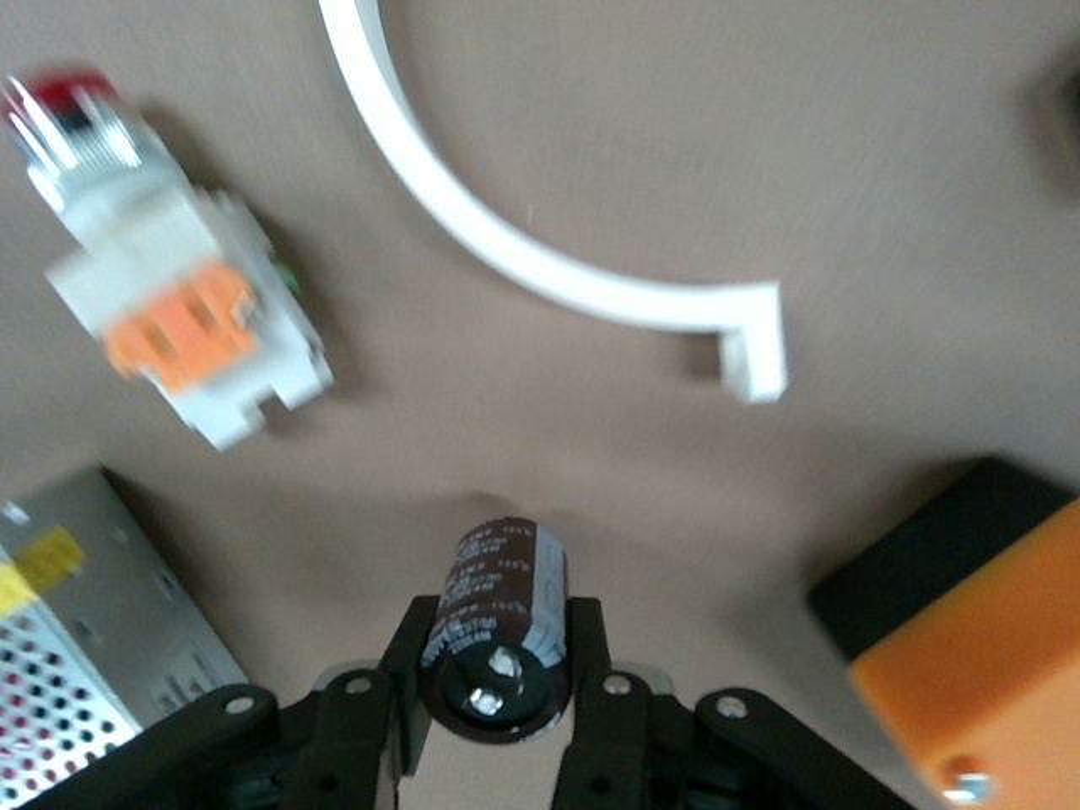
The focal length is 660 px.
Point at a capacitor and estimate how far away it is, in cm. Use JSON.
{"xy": [493, 662], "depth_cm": 12.8}
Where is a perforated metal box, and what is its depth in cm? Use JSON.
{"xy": [110, 648], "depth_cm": 15.6}
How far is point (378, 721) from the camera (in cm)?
10.5
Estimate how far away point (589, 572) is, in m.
0.187
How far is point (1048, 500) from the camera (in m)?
0.157
